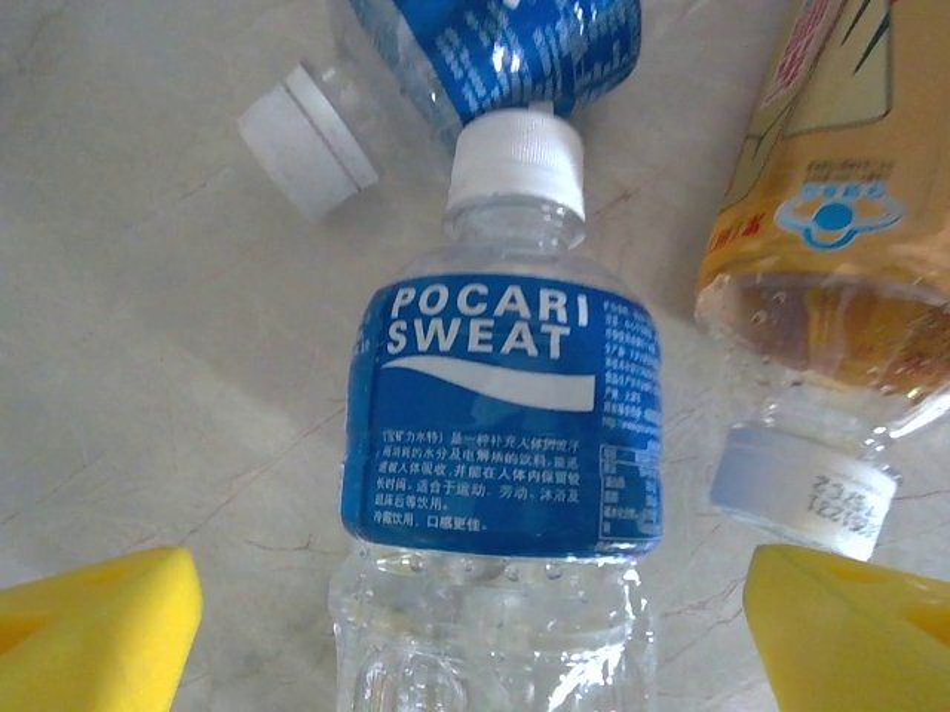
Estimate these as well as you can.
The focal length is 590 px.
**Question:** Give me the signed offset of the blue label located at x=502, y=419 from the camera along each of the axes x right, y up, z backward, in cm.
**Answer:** [0.6, -1.0, -9.3]

